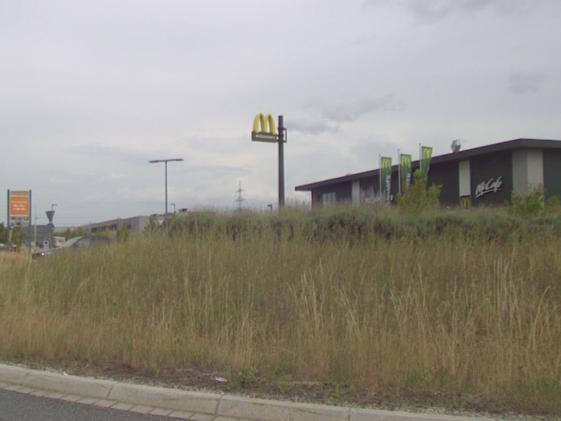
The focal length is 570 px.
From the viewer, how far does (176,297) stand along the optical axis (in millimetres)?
8581

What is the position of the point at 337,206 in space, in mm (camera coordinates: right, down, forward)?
(1387, -83, 14778)

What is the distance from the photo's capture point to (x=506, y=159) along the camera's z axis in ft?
170

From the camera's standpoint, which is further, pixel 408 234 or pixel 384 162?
pixel 384 162

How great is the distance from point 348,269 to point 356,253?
2.50 feet

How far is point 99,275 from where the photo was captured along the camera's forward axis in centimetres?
1059

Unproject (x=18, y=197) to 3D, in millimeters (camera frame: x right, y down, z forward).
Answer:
(-27068, -1377, 56190)

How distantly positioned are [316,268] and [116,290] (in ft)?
11.2

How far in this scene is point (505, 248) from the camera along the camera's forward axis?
10211 mm

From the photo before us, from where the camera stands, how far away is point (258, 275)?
30.3 feet

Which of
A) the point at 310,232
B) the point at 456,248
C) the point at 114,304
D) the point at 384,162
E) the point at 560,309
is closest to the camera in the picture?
the point at 560,309

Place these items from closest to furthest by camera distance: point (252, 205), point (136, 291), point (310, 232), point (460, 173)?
point (136, 291)
point (310, 232)
point (252, 205)
point (460, 173)

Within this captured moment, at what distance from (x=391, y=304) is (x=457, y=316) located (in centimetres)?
90

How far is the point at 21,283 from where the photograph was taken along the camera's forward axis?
11.0 m

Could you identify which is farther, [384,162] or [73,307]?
[384,162]

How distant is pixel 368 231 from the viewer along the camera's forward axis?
11.9 m

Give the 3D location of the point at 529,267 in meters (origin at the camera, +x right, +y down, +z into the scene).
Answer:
(3.92, 0.89, 9.76)

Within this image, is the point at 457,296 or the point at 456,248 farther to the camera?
the point at 456,248

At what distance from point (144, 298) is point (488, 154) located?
46979mm

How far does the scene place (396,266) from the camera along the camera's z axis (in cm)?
967

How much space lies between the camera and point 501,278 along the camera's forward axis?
890cm

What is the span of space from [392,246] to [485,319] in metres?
3.68

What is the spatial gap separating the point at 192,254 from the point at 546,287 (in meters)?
5.89
